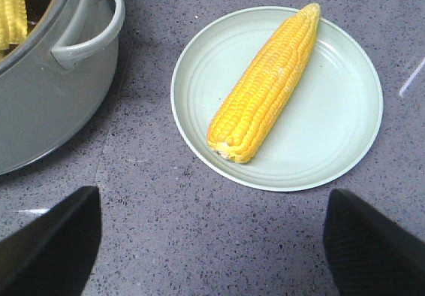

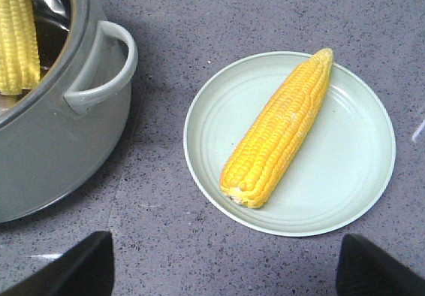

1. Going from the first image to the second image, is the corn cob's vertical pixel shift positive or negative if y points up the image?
negative
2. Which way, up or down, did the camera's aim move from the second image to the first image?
down
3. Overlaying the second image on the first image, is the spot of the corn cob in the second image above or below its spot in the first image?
below
